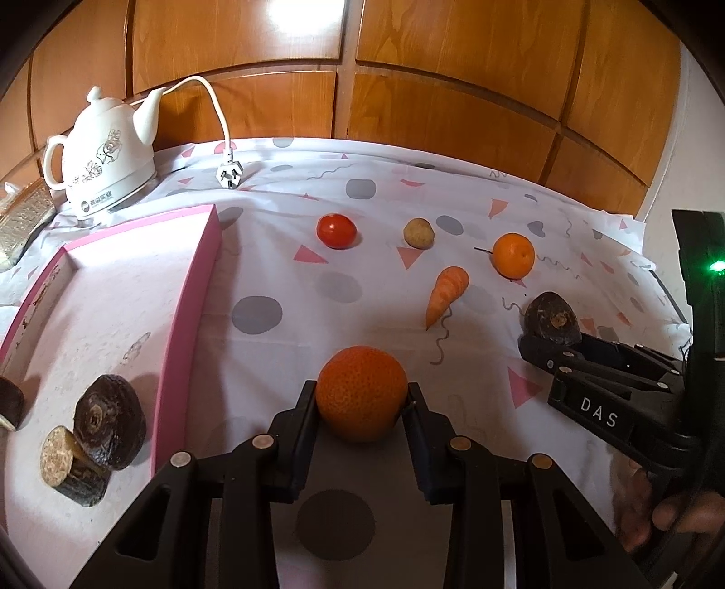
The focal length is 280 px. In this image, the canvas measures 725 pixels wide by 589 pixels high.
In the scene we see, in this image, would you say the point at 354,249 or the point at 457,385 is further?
the point at 354,249

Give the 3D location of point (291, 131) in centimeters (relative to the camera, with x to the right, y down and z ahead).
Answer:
(-10.6, -28.4, 35.1)

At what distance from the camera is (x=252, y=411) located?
0.115 metres

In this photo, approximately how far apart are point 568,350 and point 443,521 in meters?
0.116

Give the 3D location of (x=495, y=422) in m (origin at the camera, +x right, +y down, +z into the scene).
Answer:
(0.072, 0.057, 0.127)

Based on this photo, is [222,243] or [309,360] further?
[222,243]

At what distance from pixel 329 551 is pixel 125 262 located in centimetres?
25.2

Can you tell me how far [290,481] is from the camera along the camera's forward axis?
63 millimetres

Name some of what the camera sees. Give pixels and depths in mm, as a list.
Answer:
- smaller stemmed orange [513,255]: 206 mm
- pink box [190,317]: 128 mm

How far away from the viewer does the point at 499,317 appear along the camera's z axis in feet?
0.609

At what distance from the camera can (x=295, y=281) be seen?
177mm

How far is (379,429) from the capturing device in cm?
10.0

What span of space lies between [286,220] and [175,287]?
0.110 meters

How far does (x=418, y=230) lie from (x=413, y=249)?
1.7 cm

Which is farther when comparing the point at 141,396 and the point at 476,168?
the point at 476,168

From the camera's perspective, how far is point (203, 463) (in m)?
0.066

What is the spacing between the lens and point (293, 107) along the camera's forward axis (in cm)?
32.2

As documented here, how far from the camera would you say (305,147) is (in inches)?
13.30
